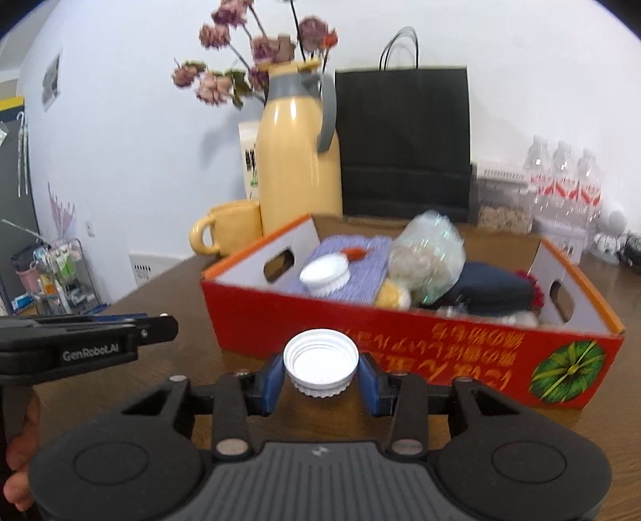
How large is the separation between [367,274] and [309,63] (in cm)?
34.4

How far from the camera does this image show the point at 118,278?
3.978 ft

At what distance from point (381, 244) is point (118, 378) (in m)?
0.292

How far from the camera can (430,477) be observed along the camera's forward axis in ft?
0.151

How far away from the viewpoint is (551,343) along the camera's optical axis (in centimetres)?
14.0

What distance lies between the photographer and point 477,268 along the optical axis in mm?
230

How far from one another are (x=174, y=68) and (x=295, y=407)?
3.271 ft

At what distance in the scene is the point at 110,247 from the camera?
3.731ft

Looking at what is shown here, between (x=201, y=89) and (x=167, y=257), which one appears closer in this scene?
(x=201, y=89)

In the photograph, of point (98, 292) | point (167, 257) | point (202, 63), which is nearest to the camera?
point (202, 63)

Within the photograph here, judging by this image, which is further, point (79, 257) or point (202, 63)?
point (79, 257)

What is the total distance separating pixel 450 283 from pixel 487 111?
1.648ft

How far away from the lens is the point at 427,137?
44.6 cm

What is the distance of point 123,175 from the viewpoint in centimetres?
91.1

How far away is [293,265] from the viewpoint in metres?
0.353

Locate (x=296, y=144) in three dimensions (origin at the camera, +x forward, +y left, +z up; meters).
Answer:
(0.399, 0.036, 0.212)

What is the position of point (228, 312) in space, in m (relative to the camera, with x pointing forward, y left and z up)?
(0.228, 0.073, -0.018)
